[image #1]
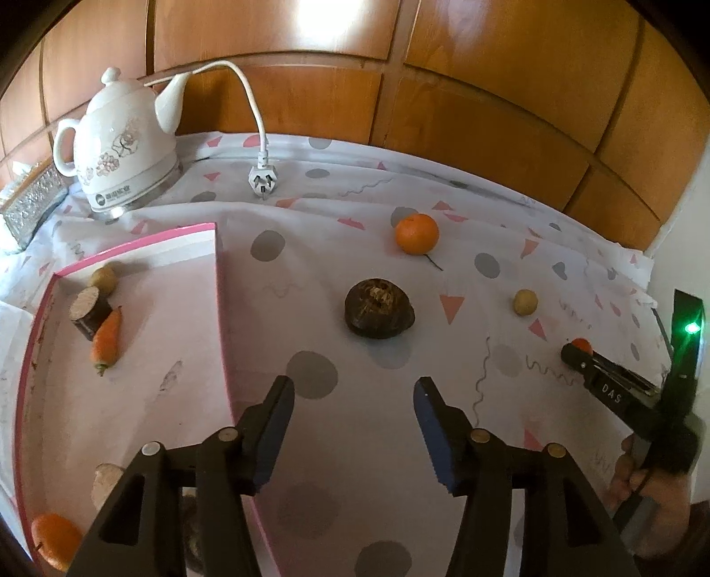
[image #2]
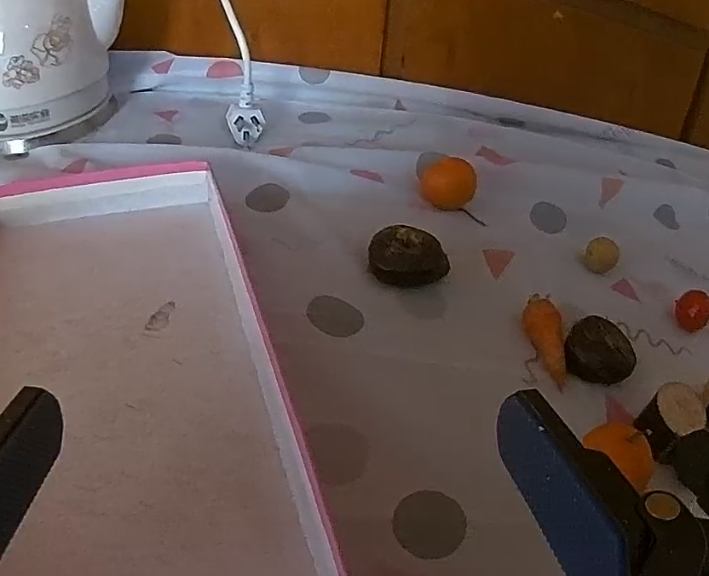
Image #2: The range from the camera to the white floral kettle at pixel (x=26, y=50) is 0.32 metres.
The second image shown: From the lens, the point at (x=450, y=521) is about 0.20 metres away.
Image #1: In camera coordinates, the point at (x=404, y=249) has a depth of 0.24 metres.
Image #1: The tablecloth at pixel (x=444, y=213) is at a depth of 0.26 metres.
